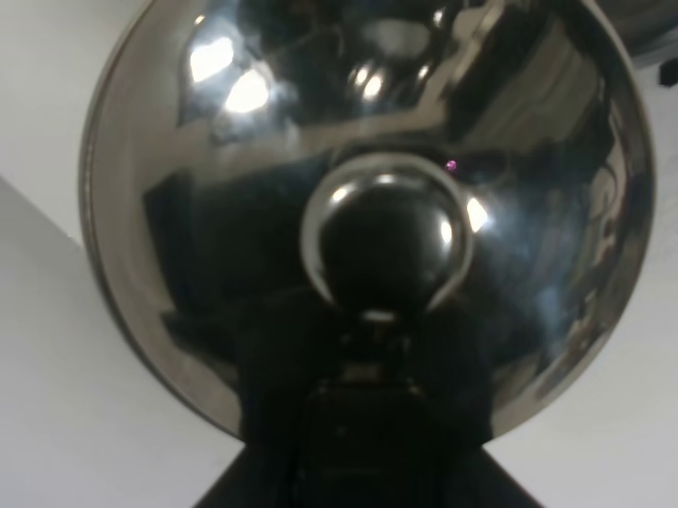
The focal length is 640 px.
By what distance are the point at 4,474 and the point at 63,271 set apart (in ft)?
0.44

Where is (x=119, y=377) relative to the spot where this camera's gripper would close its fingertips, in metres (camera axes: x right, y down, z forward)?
(-0.162, 0.055, 0.332)

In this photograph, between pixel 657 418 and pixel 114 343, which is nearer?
pixel 657 418

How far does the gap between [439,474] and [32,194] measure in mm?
370

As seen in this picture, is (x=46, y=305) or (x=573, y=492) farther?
(x=46, y=305)

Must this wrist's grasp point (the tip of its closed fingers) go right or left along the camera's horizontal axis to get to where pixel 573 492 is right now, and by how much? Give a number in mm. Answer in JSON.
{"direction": "right", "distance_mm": 111}

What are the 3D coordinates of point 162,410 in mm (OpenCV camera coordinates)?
(-130, 110, 464)

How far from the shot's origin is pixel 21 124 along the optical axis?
34.4cm

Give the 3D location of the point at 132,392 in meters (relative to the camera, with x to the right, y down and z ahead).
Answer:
(-0.149, 0.096, 0.457)

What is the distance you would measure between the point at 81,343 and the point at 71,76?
0.695 ft

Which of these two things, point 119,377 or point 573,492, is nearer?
point 573,492

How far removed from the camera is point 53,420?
1.397ft

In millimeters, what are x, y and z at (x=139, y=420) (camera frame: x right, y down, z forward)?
(-144, 116, 456)

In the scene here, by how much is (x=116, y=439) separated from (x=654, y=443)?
1.105 feet

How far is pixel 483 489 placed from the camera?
8.6cm

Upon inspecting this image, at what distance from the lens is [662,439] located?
1.002 feet

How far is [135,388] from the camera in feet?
1.50

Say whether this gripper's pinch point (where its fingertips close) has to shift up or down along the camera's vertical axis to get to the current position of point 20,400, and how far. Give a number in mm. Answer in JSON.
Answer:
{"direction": "down", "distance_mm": 62}

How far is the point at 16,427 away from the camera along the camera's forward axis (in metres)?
0.41

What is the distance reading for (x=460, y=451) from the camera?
0.313 feet

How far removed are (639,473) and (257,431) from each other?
0.899ft

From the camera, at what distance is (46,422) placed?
0.42 meters

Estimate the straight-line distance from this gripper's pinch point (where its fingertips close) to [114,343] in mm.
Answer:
375

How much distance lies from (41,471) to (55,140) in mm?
217

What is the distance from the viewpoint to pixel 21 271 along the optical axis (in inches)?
16.95
